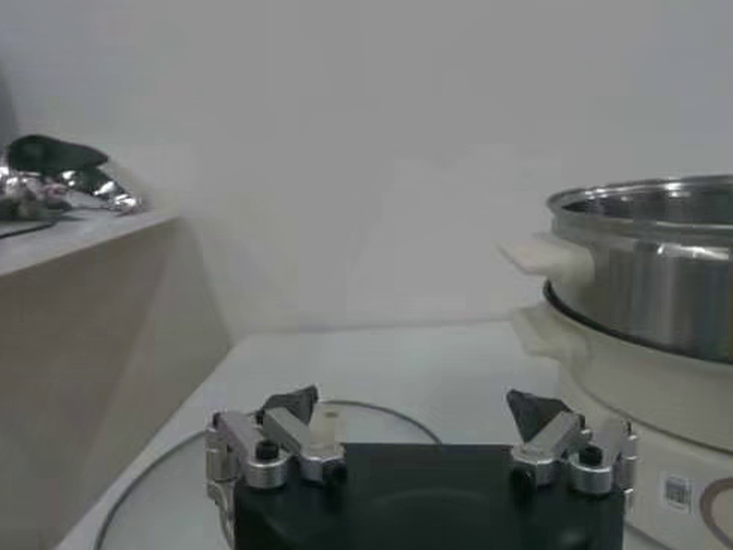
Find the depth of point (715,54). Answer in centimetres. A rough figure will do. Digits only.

62

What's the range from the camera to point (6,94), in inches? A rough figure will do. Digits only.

29

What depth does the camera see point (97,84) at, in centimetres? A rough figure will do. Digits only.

71

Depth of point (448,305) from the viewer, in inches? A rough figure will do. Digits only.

29

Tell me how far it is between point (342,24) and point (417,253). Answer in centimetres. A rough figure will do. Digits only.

32

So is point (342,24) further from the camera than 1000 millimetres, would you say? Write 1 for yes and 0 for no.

0

